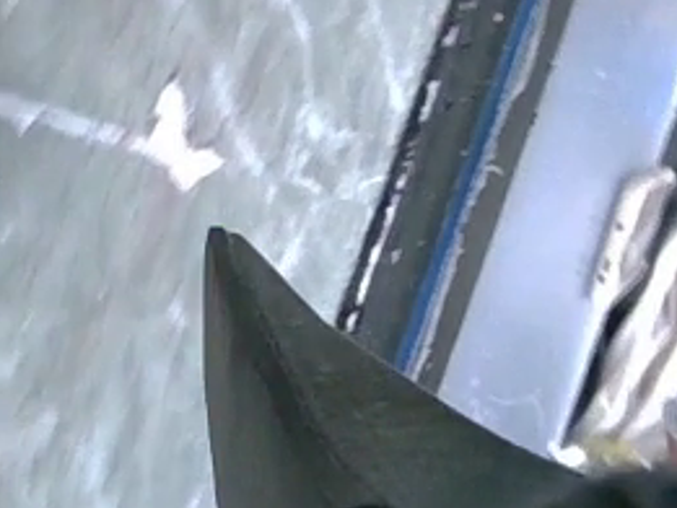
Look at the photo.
Checking pixel (x=322, y=156) against pixel (x=533, y=86), the one with less depth is pixel (x=322, y=156).
Checking pixel (x=670, y=239) against pixel (x=159, y=60), the one with less depth is pixel (x=159, y=60).
Checking pixel (x=112, y=107) against pixel (x=284, y=213), the one with less depth is pixel (x=112, y=107).
Taking depth into account, pixel (x=271, y=436) and pixel (x=159, y=60) are twelve centimetres apart.
The distance from the camera to pixel (x=271, y=436) is eight centimetres.
The segment joining pixel (x=670, y=239) and pixel (x=112, y=107) has a length of ninety-five centimetres.
Between pixel (x=533, y=86) and pixel (x=322, y=156), the distance is sixteen centimetres.
